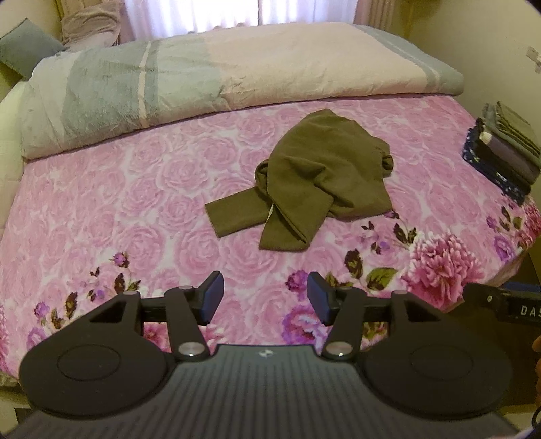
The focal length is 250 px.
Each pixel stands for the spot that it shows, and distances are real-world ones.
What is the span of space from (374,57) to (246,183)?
0.798 m

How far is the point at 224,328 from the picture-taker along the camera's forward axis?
1.348 ft

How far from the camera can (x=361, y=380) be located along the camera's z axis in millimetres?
49

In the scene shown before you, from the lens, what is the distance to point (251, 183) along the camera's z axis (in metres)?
0.588

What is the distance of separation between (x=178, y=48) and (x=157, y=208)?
73.8 cm

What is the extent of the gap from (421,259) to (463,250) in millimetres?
146

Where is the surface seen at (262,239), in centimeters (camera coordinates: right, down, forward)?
(-0.4, 4.1, 49.8)

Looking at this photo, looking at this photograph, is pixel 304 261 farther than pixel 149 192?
No

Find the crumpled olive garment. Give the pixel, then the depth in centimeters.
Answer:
(321, 172), 55.9 centimeters

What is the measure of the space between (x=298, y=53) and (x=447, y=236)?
2.614 ft

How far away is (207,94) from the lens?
2.257 ft

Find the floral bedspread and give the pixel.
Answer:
(135, 202)

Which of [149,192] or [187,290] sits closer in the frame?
[187,290]

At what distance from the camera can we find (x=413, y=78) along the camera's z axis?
2.555 ft

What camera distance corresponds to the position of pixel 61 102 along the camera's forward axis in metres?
0.587

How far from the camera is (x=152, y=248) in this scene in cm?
49.3

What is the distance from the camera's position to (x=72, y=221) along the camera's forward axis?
52.6 centimetres

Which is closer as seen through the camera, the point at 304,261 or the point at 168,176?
the point at 304,261

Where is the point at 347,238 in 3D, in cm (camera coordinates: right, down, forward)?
(17.2, 4.1, 50.9)
